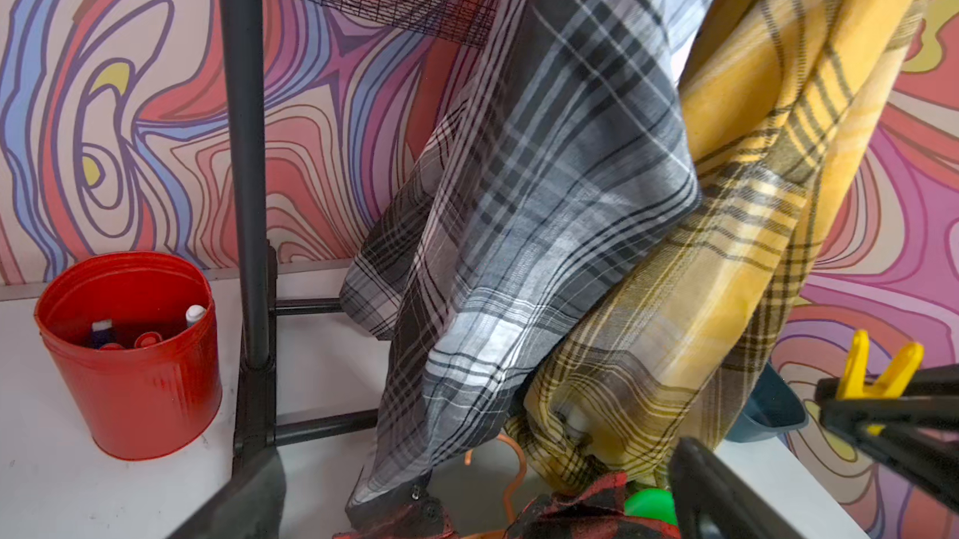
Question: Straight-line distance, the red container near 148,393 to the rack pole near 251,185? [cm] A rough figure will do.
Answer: 18 centimeters.

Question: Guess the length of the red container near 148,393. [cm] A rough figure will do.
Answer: 18 centimeters.

